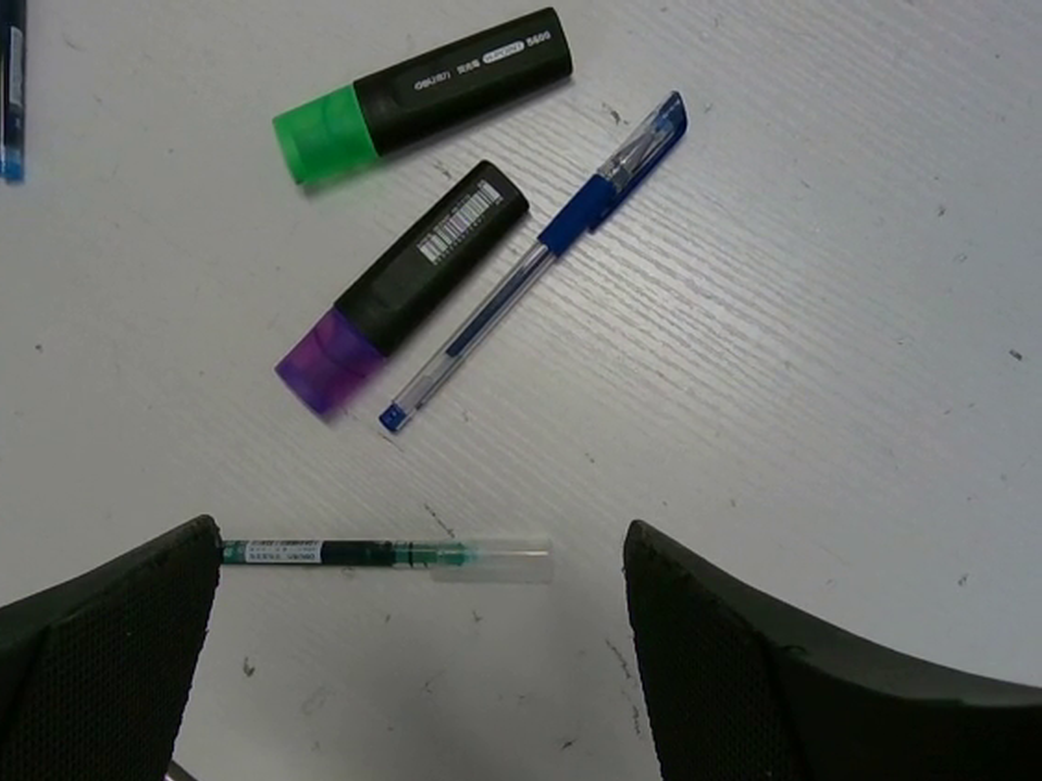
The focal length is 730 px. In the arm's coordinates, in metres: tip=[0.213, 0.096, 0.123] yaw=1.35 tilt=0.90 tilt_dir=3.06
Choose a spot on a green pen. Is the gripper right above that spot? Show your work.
Green pen: pixel (385, 548)
Going straight down, the gripper lands at: (489, 501)
Error right in the image ≈ -0.036 m
Error up in the image ≈ -0.017 m
Image right, in the arm's axes = (cos(yaw), sin(yaw)) = (cos(1.35), sin(1.35)) = (0.219, 0.976)
Image up, in the arm's axes = (-sin(yaw), cos(yaw)) = (-0.976, 0.219)
Move = error right × image right + error up × image up = -0.036 × (0.219, 0.976) + (-0.017) × (-0.976, 0.219) = (0.009, -0.039) m
Target = tip + move = (0.213, 0.096) + (0.009, -0.039) = (0.222, 0.057) m
Distance to move = √(0.009² + (-0.039)²) = 0.040 m
Lined up (within 0.02 m)? 0.040 ≥ 0.02, so no
